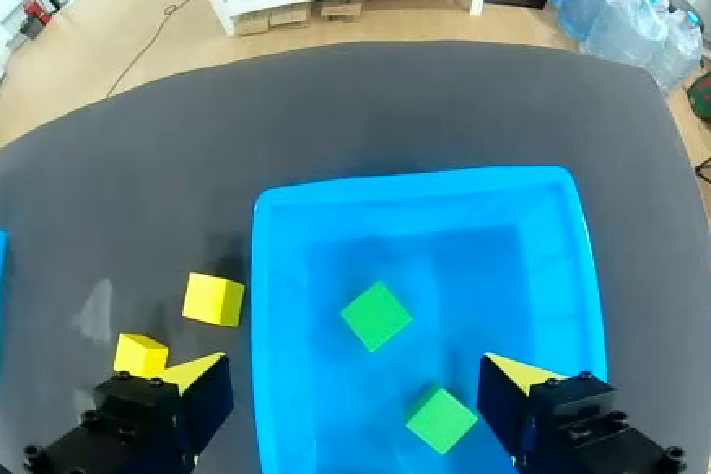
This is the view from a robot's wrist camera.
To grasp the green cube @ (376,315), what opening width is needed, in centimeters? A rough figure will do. 3 centimeters
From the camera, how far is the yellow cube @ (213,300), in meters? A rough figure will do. 0.20 meters
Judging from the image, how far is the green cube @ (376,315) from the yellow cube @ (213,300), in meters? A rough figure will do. 0.10 meters
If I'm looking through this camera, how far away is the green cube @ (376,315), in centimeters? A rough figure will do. 18 centimeters
